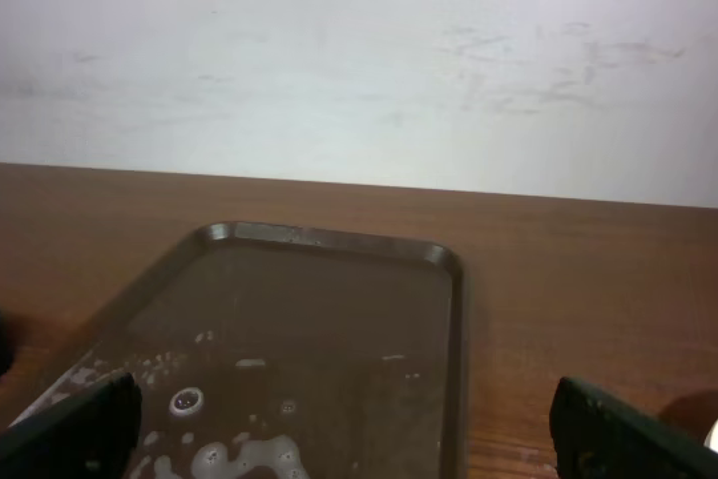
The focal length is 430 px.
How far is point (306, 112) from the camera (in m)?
0.607
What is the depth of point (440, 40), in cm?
53.1
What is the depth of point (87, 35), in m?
0.613
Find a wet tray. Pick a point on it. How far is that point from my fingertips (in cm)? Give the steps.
Where the fingertips would meet: at (342, 396), depth ≈ 9.5 cm
Wet tray: at (283, 333), depth ≈ 35.9 cm
Ahead = object depth − fingertip depth = 35.9 − 9.5 = 26.4 cm
Right of the fingertips ≈ -4.9 cm
Down from the fingertips ≈ 4.5 cm
Total distance = √(ahead² + right² + down²) = √(26.4² + (-4.9)² + 4.5²) = 27.2 cm
